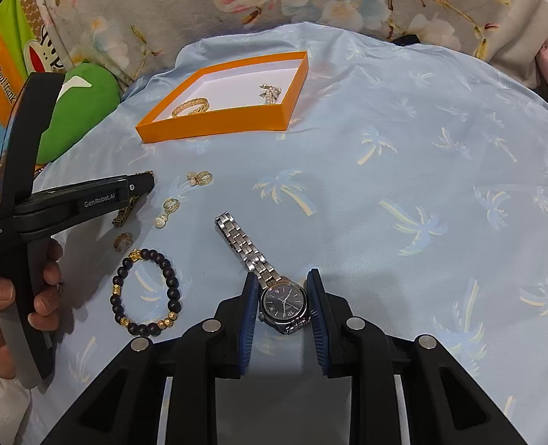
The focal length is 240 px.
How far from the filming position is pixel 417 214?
14.1 centimetres

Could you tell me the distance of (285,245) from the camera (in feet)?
0.480

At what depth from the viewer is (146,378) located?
53 mm

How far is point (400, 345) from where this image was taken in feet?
0.225

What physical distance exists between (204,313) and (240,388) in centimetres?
4.8

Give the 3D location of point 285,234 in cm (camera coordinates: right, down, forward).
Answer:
(0.7, 0.7, 15.2)

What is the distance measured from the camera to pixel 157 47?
16.78 inches

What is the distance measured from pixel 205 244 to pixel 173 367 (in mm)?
100

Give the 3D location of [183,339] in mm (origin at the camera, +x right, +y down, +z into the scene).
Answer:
(-31, 39, 70)

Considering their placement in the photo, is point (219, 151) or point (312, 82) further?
point (312, 82)

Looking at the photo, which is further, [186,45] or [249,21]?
[186,45]

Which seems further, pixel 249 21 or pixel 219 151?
pixel 249 21

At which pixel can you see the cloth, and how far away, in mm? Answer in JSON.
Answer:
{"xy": [397, 154], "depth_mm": 183}

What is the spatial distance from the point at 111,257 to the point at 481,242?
280 mm

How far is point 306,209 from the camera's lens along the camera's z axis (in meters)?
0.162

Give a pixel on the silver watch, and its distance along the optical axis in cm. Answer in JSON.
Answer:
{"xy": [278, 302], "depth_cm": 11.4}

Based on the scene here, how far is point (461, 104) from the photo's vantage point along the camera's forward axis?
0.231m

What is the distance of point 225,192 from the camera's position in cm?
18.8

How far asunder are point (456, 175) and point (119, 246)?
0.950 feet
